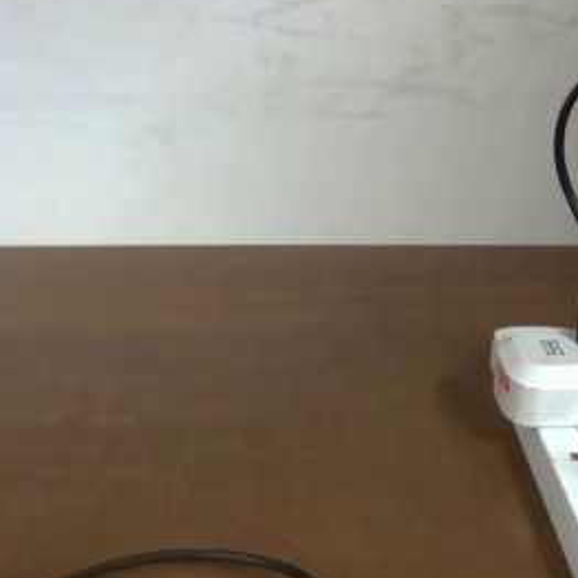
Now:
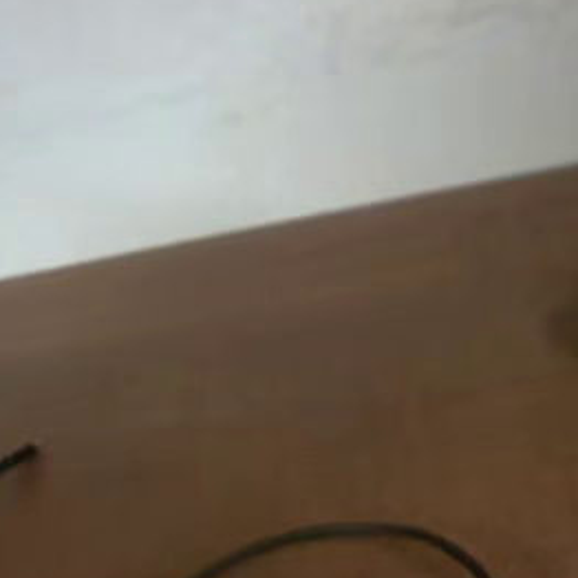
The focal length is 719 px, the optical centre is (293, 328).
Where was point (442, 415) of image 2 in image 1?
[326, 460]
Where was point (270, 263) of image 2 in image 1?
[180, 285]
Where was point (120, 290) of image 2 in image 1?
[20, 283]
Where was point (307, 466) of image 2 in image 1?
[186, 490]
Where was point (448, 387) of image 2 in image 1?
[336, 433]
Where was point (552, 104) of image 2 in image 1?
[471, 188]
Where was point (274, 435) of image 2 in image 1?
[157, 454]
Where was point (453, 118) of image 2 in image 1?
[379, 181]
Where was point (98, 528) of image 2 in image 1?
out of view
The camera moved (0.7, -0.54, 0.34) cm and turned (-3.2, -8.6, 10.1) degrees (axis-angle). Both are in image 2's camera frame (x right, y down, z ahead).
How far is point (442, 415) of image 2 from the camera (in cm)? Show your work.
Match in image 1: (326, 460)
Lens distortion: small
Without the rotation = (326, 460) rotated by (3.2, 8.6, -10.1) degrees = (454, 404)
Disparity in x = 454 − 442 = 12 px
Pixels from centre = 454 − 293 = 161 px
Depth = (focal length × move right − pixels from centre × move ahead) ÷ disparity = (719 × 0.7 − 161 × 0.34) ÷ 12 = (503.3 − 54.74) ÷ 12 = 448.56 ÷ 12 = 37.4 cm
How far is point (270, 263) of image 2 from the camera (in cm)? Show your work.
Match in image 1: (180, 285)
Lens distortion: small
Without the rotation = (180, 285) rotated by (3.2, 8.6, -10.1) degrees = (279, 256)
Disparity in x = 279 − 270 = 9 px, too small to triangulate
Depth ≈ 57.0 cm
